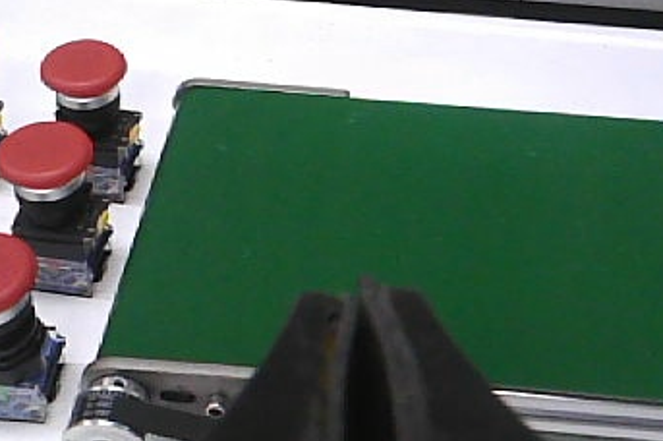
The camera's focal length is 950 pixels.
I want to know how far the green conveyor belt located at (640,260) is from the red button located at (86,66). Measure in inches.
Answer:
10.0
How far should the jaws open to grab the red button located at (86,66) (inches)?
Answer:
1.5
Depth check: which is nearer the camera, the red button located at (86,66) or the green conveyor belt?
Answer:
green conveyor belt
